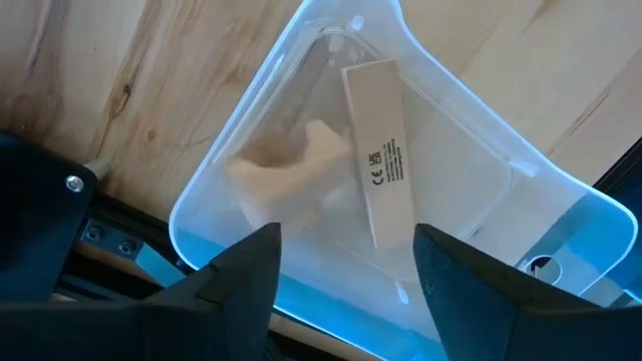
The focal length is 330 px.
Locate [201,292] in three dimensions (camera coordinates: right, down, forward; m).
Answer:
(-0.023, 0.021, 0.062)

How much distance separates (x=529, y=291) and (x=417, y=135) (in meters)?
0.160

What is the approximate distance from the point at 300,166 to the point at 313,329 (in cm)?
15.2

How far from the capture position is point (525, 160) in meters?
0.227

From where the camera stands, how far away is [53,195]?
0.615 feet

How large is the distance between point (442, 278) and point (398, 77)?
132 millimetres

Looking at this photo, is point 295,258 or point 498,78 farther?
point 295,258

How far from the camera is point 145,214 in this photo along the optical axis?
223mm

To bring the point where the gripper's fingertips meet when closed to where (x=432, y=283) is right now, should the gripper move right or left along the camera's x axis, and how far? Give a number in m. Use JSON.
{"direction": "right", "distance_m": 0.021}

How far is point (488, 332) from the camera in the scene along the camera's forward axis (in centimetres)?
7.0

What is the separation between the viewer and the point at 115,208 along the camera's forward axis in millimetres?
211

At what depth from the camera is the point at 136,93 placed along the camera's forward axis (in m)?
0.192

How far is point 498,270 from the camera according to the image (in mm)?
73

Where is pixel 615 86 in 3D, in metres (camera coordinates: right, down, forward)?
(0.192, -0.063, 0.212)

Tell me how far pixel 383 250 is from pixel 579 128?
0.159 m

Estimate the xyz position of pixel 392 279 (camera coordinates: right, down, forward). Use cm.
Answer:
(5.4, 7.4, 25.1)

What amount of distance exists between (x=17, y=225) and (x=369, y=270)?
223 millimetres

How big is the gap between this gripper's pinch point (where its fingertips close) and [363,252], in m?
0.134

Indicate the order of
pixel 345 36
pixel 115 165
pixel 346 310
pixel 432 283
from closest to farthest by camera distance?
1. pixel 432 283
2. pixel 345 36
3. pixel 115 165
4. pixel 346 310

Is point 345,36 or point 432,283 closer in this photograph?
point 432,283

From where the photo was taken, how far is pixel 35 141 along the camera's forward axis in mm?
199

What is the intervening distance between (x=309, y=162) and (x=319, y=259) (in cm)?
7.9

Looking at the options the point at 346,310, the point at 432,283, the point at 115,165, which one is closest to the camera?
the point at 432,283

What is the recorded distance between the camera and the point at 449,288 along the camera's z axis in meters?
0.084

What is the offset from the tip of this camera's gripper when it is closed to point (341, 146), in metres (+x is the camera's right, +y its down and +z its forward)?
(0.001, -0.042, 0.093)

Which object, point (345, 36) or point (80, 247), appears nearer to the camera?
point (345, 36)

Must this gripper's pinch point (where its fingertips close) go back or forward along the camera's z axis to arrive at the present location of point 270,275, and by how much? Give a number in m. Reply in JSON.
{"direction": "back", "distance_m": 0.022}
